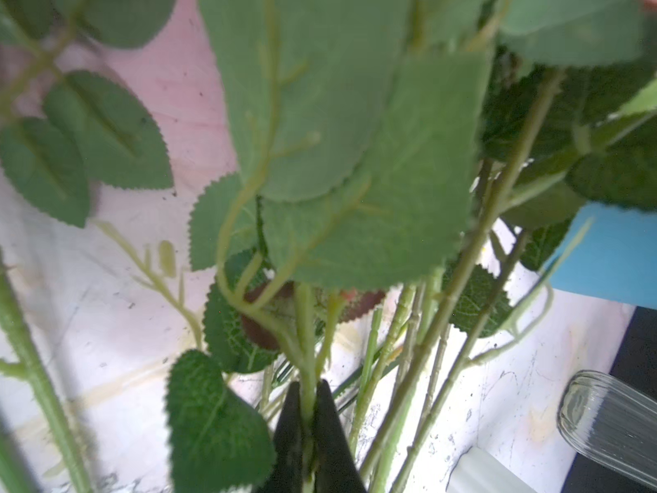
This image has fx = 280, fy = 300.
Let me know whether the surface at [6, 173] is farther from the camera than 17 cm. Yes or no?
No

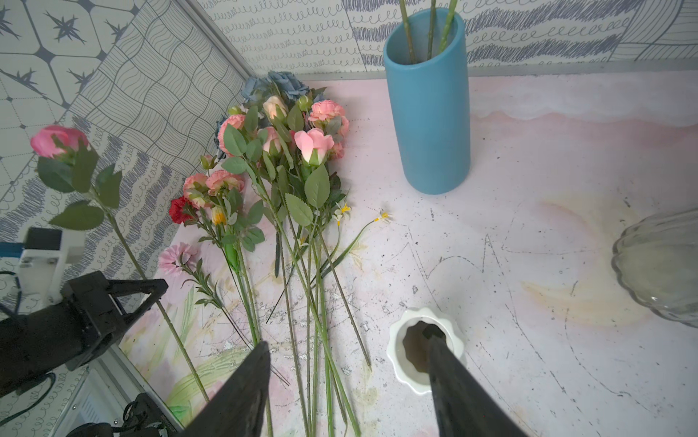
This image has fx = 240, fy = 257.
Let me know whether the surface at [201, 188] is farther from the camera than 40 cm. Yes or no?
Yes

